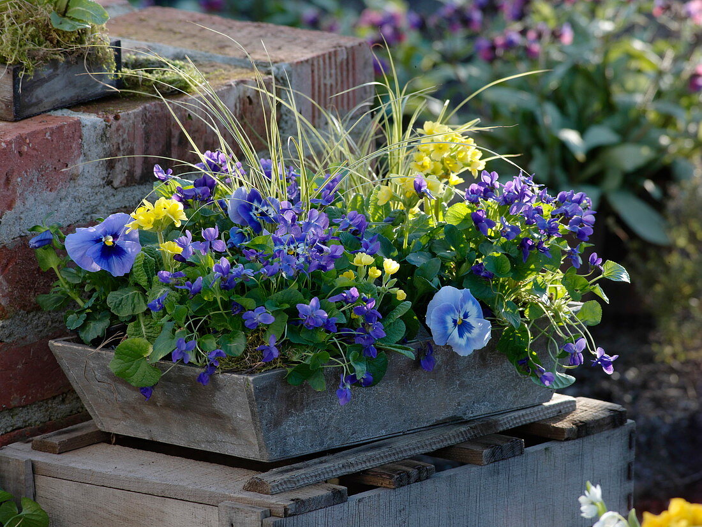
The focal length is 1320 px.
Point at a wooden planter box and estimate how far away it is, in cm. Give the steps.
Location: (292, 409)
Opposite edges: (89, 406), (548, 399)
Size in pixels = sqrt((548 - 89)^2 + (406 - 399)^2) = 459 px
True size: about 35.7 cm
Distance = focal length * true size / size in pixels = 1320 * 35.7 / 459 = 102.7 cm
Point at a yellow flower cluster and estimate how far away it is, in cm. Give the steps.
Location: (446, 154)
Opposite edges: (419, 144), (484, 167)
Size in pixels = sqrt((484 - 419)^2 + (167 - 144)^2) = 69 px
True size: about 5.8 cm
Distance = focal length * true size / size in pixels = 1320 * 5.8 / 69 = 111.0 cm
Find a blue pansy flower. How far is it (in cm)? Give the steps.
Location: (105, 245)
Opposite edges: (66, 251), (138, 240)
Size in pixels = sqrt((138 - 66)^2 + (251 - 240)^2) = 73 px
True size: about 5.6 cm
Distance = focal length * true size / size in pixels = 1320 * 5.6 / 73 = 101.3 cm
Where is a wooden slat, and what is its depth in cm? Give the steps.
Location: (398, 448)
Opposite edges: (244, 487), (575, 403)
Size in pixels = sqrt((575 - 244)^2 + (487 - 403)^2) = 341 px
True size: about 26.6 cm
Distance = focal length * true size / size in pixels = 1320 * 26.6 / 341 = 103.0 cm
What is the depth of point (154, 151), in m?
1.189
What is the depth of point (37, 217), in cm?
109.1
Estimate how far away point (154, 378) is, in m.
0.984
